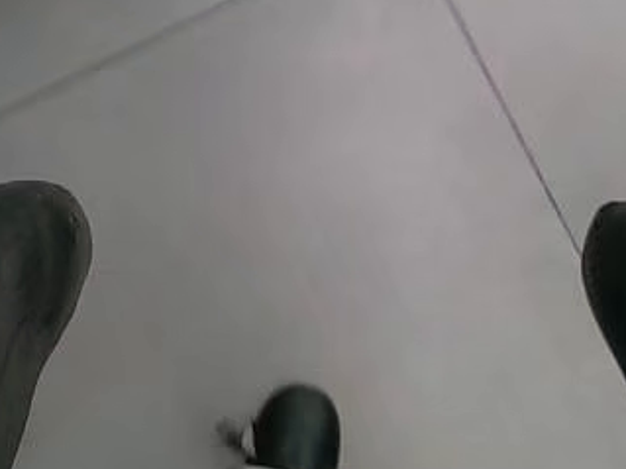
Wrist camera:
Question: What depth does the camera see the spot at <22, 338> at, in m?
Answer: 0.084 meters

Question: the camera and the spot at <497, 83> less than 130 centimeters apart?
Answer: Yep

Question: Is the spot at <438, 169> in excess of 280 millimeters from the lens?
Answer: Yep

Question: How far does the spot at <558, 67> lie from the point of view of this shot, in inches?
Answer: 25.4 inches

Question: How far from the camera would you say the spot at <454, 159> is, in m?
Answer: 0.646 meters

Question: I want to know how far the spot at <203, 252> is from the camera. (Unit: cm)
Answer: 65.4 centimeters

